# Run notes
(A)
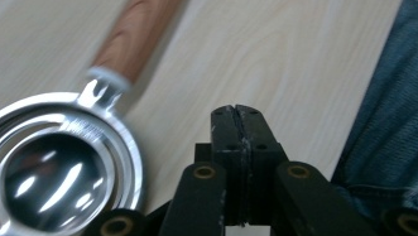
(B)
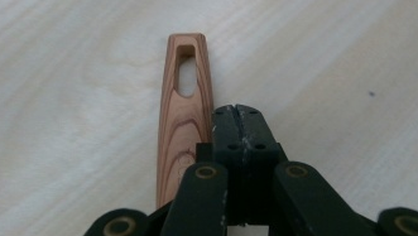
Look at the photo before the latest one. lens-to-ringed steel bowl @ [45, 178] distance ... 12.5cm
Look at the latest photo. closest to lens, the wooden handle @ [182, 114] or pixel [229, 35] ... The wooden handle @ [182, 114]
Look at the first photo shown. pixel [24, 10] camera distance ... 14.0cm
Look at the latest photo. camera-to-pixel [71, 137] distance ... 12.1cm
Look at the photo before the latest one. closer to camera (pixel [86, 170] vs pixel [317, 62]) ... Pixel [86, 170]
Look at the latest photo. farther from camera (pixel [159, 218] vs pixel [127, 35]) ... Pixel [127, 35]
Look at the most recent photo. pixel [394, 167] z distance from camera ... 12.5cm
